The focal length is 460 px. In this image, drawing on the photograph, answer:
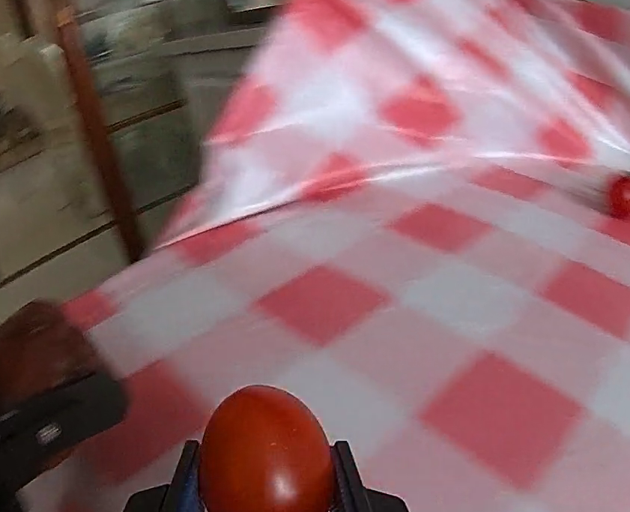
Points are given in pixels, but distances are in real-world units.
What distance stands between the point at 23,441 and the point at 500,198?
13.49 inches

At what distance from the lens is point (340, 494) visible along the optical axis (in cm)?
9.0

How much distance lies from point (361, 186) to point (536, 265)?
0.159 metres

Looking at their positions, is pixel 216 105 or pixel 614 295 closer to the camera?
pixel 614 295

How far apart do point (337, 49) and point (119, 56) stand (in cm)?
122.1

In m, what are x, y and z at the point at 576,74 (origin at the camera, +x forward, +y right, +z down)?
(0.443, 0.301, -0.221)

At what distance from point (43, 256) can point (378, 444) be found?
220.0 cm

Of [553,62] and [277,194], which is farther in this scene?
[553,62]

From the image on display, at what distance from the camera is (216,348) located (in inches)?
8.65

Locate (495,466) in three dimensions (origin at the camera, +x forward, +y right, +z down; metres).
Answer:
(0.149, 0.069, 0.074)

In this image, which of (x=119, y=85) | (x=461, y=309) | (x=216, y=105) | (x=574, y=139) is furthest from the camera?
(x=119, y=85)

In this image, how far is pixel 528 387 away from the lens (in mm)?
180

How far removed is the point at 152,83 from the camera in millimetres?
1390

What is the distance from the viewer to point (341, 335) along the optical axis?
22.0 cm

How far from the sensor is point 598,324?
0.688ft

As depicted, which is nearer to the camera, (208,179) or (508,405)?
(508,405)

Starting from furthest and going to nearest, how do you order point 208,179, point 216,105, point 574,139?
point 216,105, point 574,139, point 208,179

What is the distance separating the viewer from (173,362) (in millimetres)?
214

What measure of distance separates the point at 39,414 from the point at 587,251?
311mm

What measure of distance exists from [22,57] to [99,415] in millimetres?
2442

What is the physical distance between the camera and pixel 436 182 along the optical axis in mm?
369

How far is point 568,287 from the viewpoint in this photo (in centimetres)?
23.8

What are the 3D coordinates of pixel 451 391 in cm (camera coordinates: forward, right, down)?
(18.3, 5.9, 5.5)
